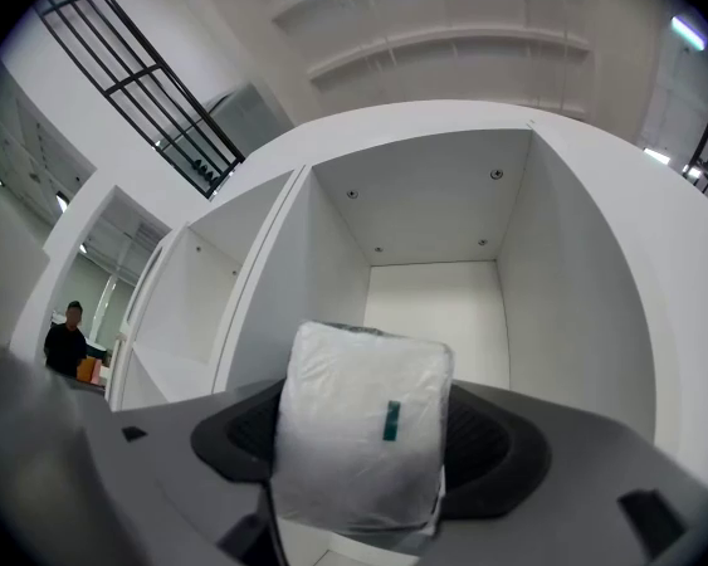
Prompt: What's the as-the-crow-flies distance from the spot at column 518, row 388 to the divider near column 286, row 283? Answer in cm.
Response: 31.7 cm.

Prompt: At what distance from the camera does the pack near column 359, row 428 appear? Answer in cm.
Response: 6.2 cm.

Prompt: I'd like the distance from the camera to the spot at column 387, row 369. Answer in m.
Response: 0.072 m.

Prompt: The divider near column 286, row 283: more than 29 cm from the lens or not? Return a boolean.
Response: False

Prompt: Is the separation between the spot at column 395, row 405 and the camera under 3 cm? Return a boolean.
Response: False

